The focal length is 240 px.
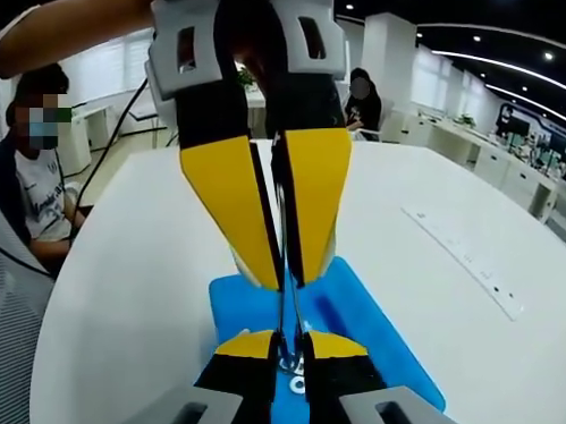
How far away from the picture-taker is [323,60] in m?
0.072

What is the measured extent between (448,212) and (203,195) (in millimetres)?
508

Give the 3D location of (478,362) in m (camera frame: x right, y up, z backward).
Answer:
(0.202, -0.154, -0.149)

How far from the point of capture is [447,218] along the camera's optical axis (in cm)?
39.7

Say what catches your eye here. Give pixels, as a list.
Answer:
- tweezers (288, 270)

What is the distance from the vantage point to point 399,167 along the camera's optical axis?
622mm

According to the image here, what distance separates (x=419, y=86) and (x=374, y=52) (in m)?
1.364

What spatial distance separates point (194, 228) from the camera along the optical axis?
32.1cm

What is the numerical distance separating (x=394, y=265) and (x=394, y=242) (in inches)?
2.10

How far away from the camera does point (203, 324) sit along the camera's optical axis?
197 mm

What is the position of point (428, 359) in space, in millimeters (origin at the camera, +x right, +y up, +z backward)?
(137, -139, -165)

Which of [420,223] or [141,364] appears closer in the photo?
[141,364]

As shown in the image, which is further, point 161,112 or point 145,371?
point 145,371

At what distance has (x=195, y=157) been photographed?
6.3 cm

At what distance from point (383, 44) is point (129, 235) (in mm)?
4391

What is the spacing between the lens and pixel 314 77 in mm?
71

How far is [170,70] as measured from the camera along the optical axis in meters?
0.065

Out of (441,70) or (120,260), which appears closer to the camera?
(120,260)
